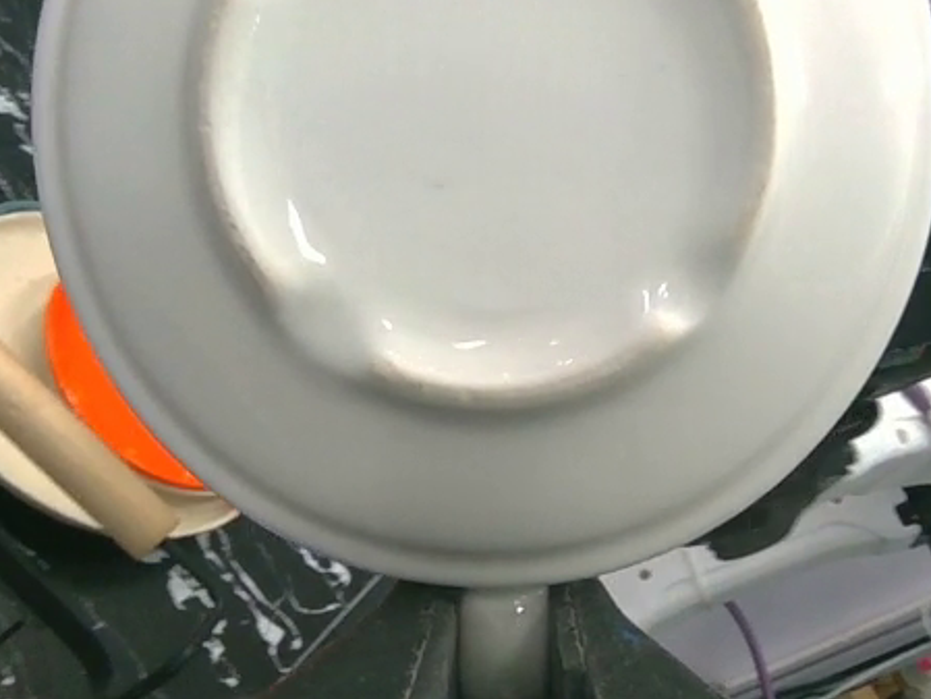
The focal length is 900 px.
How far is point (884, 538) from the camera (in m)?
0.509
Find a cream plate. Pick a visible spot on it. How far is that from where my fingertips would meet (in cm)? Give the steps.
Where the fingertips would meet: pixel (504, 557), depth ≈ 14.9 cm
Cream plate: pixel (494, 193), depth ≈ 9.6 cm
Forward = object depth - fingertip depth = 9.6 - 14.9 = -5.3 cm
Right of the fingertips ≈ 0.0 cm
Down from the fingertips ≈ -4.5 cm
Distance = √(forward² + right² + down²) = √((-5.3)² + 0.0² + (-4.5)²) = 7.0 cm
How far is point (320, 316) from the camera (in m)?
0.097
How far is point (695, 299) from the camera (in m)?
0.096
